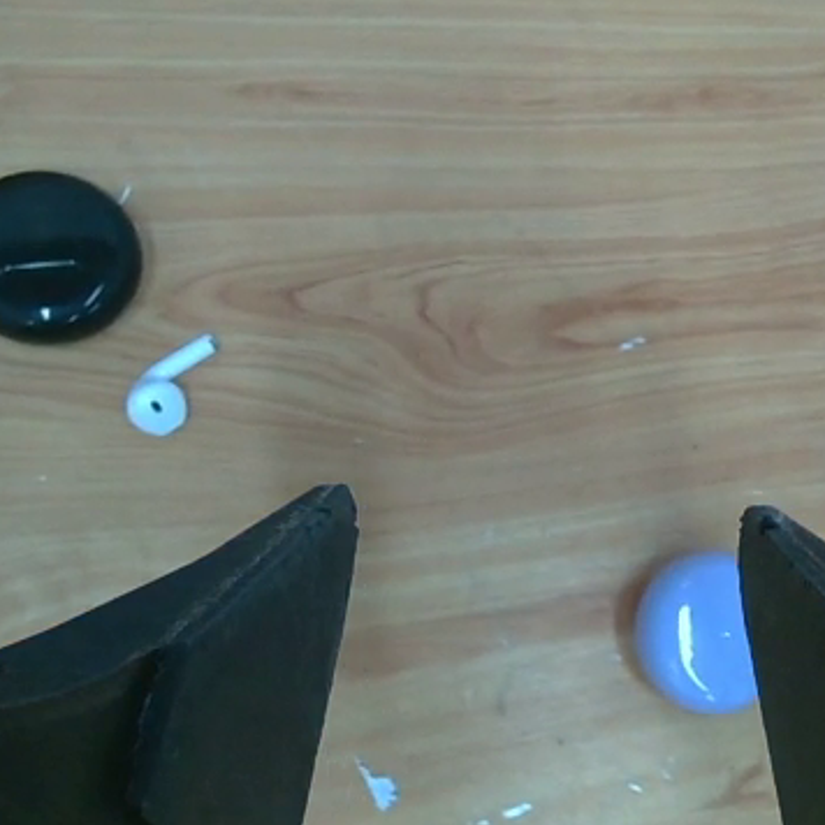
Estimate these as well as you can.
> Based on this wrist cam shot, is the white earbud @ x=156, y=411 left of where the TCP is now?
yes
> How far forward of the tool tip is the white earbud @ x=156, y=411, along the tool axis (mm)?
82 millimeters
